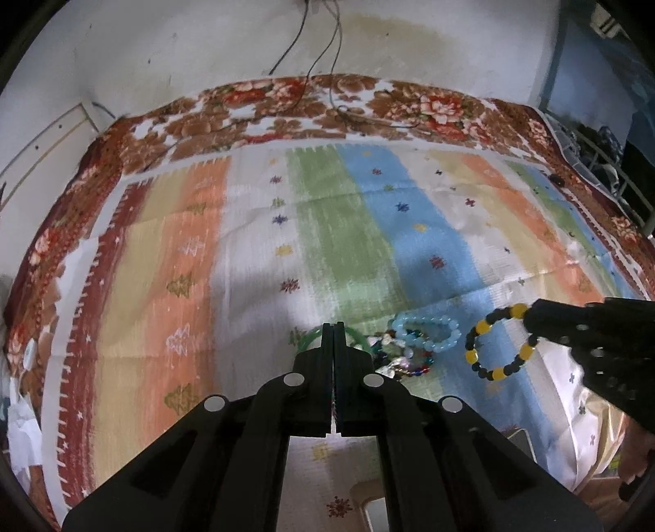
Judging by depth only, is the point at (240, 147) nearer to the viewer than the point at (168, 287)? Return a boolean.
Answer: false
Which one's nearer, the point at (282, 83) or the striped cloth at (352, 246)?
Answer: the striped cloth at (352, 246)
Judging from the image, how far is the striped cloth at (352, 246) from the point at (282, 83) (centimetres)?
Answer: about 74 centimetres
